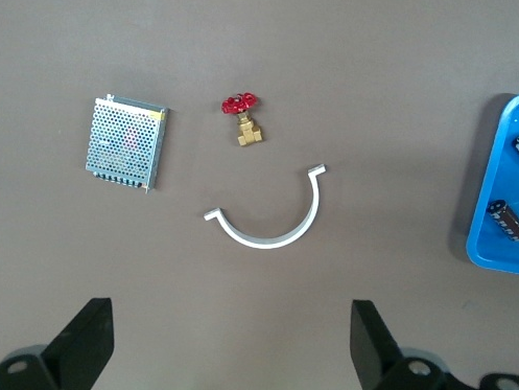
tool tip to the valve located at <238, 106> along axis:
42 cm
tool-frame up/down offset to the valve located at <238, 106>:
11 cm up
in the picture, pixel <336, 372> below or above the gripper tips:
below
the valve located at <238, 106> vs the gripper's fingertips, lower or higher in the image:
higher
